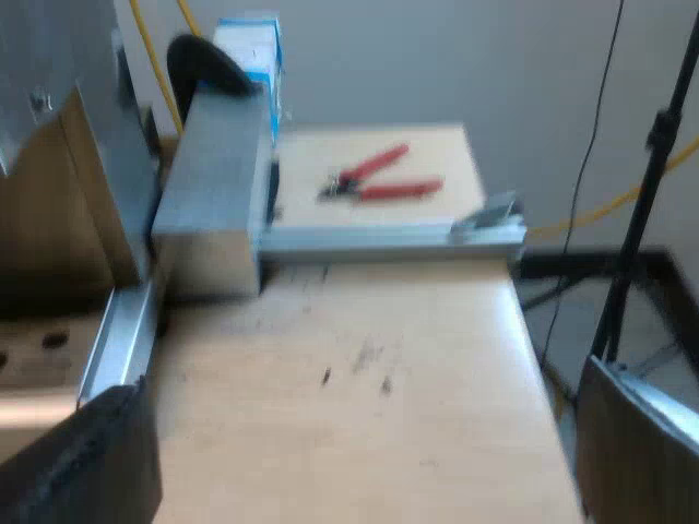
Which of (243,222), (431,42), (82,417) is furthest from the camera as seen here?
(431,42)

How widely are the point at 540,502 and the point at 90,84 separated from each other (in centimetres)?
40.6

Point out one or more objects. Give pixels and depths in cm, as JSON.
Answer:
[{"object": "metal block", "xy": [213, 202], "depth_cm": 57.2}, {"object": "rail", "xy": [382, 235], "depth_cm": 61.8}]

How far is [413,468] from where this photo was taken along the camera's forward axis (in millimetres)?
457

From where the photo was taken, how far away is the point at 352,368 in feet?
1.737

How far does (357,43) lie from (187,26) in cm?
32.5

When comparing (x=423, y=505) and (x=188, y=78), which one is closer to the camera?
(x=423, y=505)

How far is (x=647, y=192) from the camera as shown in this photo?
102.0cm

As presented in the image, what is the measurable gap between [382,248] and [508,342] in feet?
0.467

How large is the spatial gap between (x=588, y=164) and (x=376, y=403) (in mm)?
1213

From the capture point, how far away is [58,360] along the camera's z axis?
465 mm

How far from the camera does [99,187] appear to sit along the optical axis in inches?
18.61

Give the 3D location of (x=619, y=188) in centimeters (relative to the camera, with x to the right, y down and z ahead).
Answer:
(61.7, -20.3, 159.2)

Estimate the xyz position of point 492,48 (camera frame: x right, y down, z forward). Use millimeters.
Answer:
(266, -451, 1343)

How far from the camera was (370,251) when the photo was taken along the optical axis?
2.009ft

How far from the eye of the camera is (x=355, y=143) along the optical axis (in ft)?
2.636

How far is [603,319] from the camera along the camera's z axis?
1167 mm

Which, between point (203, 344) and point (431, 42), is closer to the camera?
point (203, 344)
